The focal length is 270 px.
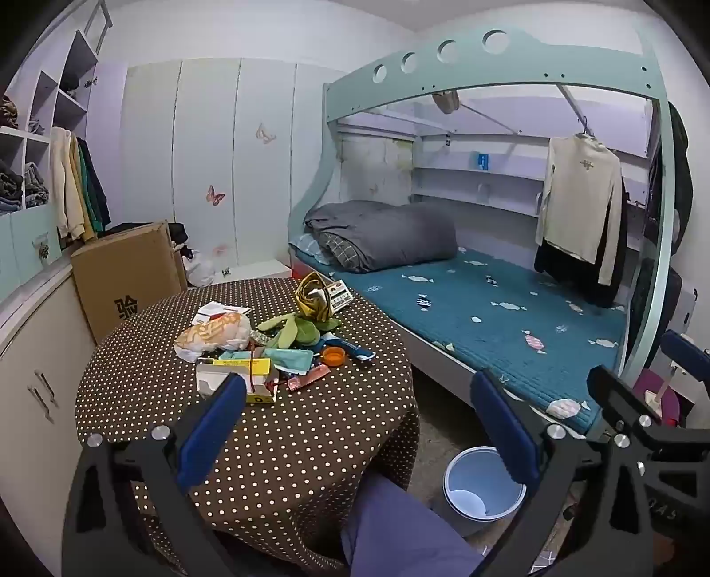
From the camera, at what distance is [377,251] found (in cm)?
145.5

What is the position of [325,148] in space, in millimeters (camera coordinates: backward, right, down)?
(-1730, -229, -1052)

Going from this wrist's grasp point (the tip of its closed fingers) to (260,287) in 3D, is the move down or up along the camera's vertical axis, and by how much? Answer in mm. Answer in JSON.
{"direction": "up", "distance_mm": 56}

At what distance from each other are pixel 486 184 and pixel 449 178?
36.2 centimetres

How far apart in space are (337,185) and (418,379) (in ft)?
4.769

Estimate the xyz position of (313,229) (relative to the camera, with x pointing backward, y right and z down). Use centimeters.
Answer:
(-175.9, -29.6, -44.7)

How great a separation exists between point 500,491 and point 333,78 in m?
2.482

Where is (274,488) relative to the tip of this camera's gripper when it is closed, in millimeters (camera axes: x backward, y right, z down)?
(-59, -74, 134)

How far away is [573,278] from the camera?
3.893 feet

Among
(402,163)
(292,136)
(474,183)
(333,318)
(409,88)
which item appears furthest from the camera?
(402,163)

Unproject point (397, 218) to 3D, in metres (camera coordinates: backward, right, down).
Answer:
(-1.600, 0.240, -0.476)

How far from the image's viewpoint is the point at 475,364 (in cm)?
78.2

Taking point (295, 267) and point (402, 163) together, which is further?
point (402, 163)

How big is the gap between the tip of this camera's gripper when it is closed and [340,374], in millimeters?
222

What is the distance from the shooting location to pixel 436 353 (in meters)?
0.899

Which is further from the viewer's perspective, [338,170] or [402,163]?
[402,163]

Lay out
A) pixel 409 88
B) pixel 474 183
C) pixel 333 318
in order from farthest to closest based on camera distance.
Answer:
1. pixel 474 183
2. pixel 409 88
3. pixel 333 318

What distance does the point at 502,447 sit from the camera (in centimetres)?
7.4

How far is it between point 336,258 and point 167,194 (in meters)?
1.138

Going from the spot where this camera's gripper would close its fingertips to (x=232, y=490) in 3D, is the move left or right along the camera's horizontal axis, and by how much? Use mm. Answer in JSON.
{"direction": "left", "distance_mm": 112}

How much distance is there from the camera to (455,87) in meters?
0.802

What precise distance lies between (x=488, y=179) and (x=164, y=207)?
2178 millimetres

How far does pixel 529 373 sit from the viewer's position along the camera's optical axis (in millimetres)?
696

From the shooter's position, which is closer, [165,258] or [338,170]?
[165,258]

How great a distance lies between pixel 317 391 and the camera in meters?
0.313

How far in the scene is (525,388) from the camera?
64.5 centimetres

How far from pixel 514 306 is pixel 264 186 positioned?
1629mm
